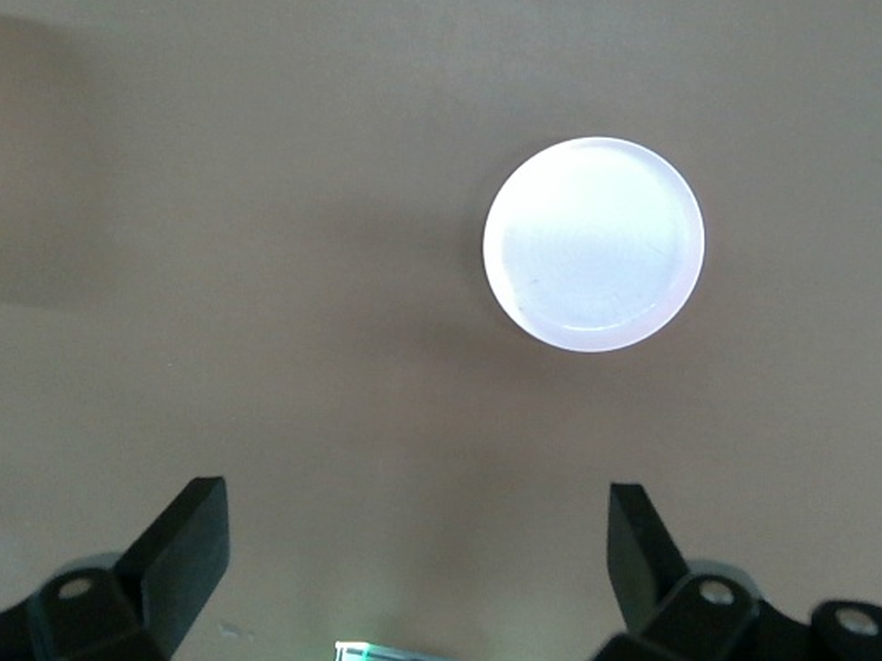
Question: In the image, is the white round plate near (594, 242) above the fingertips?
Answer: Yes.

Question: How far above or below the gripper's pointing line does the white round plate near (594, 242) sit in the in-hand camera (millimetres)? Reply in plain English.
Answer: 29 mm up in the tool frame.

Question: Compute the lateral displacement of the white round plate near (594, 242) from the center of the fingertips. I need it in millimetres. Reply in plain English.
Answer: Estimate: 125 mm to the right.

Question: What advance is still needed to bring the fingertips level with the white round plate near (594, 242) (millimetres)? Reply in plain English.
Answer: Approximately 407 mm.

